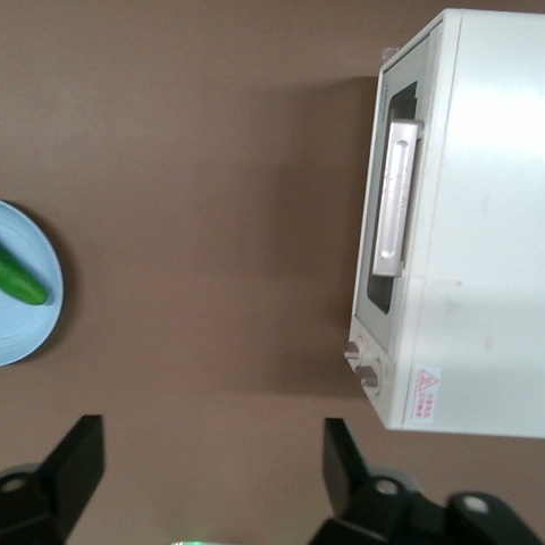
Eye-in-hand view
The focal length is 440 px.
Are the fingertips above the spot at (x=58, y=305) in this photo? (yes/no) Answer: No.
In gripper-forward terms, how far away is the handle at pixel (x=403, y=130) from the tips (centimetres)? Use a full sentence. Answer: Along the gripper's pointing direction, the handle at pixel (x=403, y=130) lies ahead of the fingertips by 22.9 cm.
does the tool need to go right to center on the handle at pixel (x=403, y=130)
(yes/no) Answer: yes
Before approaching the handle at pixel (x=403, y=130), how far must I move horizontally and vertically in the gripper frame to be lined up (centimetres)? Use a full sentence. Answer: In the gripper frame, pointing the fingers straight at the handle at pixel (x=403, y=130) calls for a shift of 13.8 cm to the right and 14.5 cm up.
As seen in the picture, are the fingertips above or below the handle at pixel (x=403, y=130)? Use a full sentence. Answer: In the picture, the fingertips are below the handle at pixel (x=403, y=130).
